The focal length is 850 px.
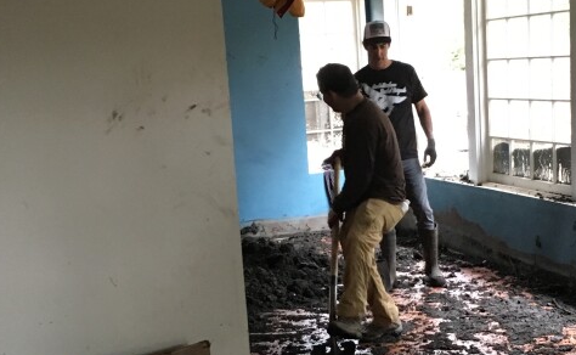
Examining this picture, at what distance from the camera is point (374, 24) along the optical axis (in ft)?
18.9

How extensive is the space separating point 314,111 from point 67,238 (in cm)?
510

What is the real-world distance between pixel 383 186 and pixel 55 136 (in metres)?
2.13

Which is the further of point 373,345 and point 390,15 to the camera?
point 390,15

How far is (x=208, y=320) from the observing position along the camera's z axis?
308 centimetres

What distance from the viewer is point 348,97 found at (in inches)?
175

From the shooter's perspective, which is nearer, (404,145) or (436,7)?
(404,145)

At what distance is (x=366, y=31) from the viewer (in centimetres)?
585

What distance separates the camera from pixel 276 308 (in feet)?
17.5

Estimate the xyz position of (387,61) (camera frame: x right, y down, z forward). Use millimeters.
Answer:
(684, -798, 5869)

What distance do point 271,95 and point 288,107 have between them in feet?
0.61

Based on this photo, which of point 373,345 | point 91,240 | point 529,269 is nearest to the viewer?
point 91,240

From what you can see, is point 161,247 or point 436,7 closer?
point 161,247

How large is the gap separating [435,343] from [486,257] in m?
1.87

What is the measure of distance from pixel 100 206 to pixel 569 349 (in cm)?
254

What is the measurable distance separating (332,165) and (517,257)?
1.62 m

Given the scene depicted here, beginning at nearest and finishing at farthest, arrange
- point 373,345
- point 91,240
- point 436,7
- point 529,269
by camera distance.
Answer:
point 91,240 → point 373,345 → point 529,269 → point 436,7

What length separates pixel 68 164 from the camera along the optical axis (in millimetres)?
2834

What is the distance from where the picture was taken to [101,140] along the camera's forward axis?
2869 millimetres

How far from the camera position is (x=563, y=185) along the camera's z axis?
5.44 metres

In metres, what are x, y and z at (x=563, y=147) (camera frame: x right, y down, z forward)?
(1.78, -0.20, 5.38)

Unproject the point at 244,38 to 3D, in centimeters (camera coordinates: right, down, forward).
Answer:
(-36, -117, 732)

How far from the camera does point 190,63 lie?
2.96m
